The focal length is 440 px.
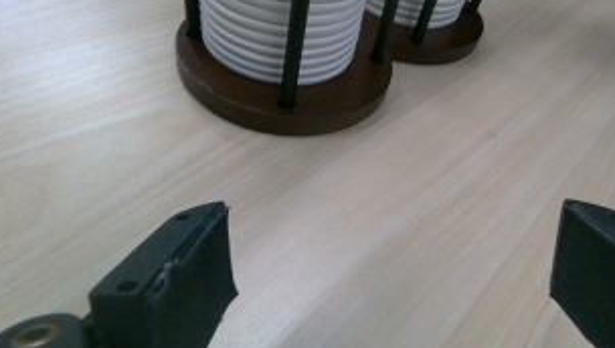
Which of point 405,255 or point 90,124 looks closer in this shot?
point 405,255

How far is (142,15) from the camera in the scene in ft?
0.811

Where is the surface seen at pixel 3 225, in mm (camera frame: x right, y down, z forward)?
(-98, 17, 152)

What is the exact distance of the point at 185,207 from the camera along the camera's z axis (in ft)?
0.546

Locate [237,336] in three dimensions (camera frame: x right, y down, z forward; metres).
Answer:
(-0.021, 0.050, 0.135)

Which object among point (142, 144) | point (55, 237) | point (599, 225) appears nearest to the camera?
point (599, 225)

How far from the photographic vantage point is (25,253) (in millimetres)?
145

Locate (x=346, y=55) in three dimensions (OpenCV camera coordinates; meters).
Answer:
(0.019, -0.056, 0.211)

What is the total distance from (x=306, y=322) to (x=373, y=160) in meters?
0.083

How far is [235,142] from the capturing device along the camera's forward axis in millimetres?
192

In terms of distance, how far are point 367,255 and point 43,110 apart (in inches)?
5.64

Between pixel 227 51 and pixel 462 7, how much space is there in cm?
15.5

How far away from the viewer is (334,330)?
5.51 inches

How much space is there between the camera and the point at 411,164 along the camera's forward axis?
7.77 inches

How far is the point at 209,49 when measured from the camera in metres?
0.212

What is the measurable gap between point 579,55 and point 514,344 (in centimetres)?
24.5

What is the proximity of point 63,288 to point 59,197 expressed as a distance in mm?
37

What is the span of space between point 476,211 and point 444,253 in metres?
0.030

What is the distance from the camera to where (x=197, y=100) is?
0.205 meters

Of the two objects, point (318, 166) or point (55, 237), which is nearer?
point (55, 237)

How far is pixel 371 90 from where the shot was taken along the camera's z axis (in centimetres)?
21.3

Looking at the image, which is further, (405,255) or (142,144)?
(142,144)

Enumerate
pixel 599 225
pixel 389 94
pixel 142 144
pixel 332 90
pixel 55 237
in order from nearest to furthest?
pixel 599 225 → pixel 55 237 → pixel 142 144 → pixel 332 90 → pixel 389 94
